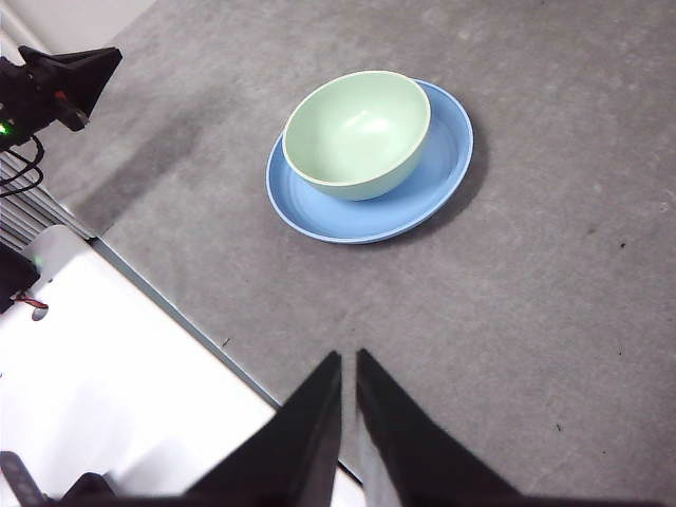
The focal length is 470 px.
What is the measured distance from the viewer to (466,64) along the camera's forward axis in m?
0.50

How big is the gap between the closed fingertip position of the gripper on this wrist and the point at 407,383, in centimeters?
24.3

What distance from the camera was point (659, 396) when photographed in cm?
30.6

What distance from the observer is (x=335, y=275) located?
1.366 ft

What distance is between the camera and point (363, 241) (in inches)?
15.61

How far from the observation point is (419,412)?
0.09 meters

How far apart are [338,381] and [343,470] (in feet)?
0.86

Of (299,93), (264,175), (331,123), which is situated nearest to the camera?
(331,123)

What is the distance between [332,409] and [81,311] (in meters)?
0.45

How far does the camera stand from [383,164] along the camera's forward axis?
0.45 m

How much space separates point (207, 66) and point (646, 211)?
0.53 metres

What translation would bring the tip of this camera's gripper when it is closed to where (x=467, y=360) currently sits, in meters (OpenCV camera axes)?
(0.087, 0.050, 0.226)

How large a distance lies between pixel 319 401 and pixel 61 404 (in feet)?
1.39

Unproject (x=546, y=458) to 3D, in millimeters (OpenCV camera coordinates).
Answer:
(128, 132, 306)

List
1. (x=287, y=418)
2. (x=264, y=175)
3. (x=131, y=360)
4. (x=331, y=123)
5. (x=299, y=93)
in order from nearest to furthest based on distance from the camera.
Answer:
(x=287, y=418) < (x=131, y=360) < (x=331, y=123) < (x=264, y=175) < (x=299, y=93)

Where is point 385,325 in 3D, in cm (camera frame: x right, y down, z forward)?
(3.1, 5.9, 38.0)

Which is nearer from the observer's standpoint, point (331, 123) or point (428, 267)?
point (428, 267)

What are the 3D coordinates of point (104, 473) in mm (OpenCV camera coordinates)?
(-191, 175, 378)

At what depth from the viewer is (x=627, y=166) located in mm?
392

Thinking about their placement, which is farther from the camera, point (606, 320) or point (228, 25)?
point (228, 25)

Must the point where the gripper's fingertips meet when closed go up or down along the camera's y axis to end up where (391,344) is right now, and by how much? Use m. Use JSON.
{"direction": "down", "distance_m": 0.043}

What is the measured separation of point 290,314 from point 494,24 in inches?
15.05

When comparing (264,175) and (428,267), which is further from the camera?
(264,175)

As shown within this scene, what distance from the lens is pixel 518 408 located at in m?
0.33

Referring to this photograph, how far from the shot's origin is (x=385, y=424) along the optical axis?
84 millimetres

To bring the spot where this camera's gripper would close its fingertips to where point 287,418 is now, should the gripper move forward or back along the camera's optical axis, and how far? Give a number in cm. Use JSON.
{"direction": "back", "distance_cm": 3.6}

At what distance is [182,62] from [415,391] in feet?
1.78
